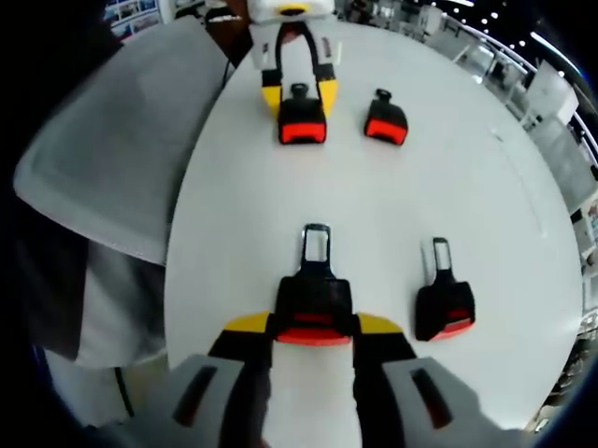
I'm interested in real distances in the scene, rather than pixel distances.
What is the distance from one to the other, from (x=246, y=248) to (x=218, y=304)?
52mm

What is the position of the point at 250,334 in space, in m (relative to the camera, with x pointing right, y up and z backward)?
(-0.025, -0.050, -0.081)

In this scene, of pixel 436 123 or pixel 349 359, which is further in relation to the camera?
pixel 436 123

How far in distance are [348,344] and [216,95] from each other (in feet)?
1.41

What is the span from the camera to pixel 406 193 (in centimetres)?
18.3

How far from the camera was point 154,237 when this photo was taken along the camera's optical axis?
15.1 centimetres

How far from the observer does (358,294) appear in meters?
0.14

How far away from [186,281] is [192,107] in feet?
0.86

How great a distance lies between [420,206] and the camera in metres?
0.18

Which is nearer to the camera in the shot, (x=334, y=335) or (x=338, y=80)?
(x=334, y=335)

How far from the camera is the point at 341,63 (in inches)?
12.86

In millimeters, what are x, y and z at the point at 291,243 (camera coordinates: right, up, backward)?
(-12, -12, -161)

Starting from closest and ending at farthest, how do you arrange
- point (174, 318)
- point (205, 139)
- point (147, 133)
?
point (174, 318)
point (147, 133)
point (205, 139)

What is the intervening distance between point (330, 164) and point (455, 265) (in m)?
0.17

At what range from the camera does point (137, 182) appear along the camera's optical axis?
144 millimetres

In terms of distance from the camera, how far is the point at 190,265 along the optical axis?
15.0 cm

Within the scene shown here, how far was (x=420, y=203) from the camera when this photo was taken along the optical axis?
0.18m

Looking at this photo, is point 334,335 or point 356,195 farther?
point 356,195

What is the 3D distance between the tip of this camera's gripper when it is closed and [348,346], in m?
0.04

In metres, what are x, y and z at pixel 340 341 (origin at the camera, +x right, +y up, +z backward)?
(0.022, -0.071, -0.109)

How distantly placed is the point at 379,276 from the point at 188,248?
0.552 feet

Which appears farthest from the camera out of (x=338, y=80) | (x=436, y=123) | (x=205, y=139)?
(x=338, y=80)

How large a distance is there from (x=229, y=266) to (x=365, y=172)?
0.16 metres

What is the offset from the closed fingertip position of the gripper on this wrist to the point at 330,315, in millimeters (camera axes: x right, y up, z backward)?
(11, 8, 12)

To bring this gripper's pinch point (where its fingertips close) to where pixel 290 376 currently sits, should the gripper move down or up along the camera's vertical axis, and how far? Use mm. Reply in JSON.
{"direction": "down", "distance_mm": 50}

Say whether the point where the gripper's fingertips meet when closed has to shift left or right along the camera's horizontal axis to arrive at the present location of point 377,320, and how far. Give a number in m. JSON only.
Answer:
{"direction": "right", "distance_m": 0.035}

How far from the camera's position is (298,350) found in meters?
0.13
